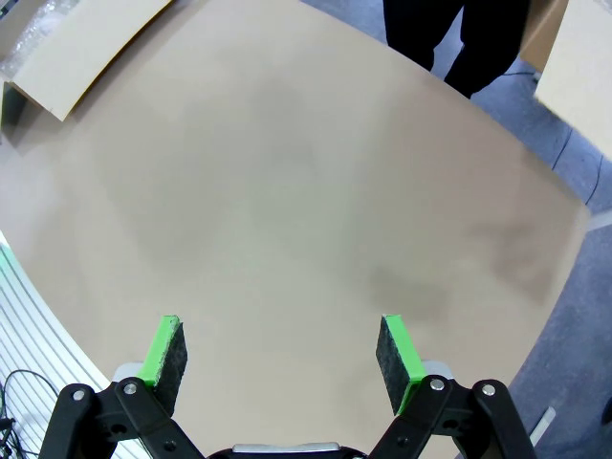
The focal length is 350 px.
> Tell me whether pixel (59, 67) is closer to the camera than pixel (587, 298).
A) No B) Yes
B) Yes
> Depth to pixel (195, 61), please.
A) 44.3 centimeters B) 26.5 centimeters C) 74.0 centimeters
A) 44.3 centimeters
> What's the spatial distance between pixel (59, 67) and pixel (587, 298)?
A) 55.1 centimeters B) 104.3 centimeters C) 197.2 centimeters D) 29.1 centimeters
C) 197.2 centimeters
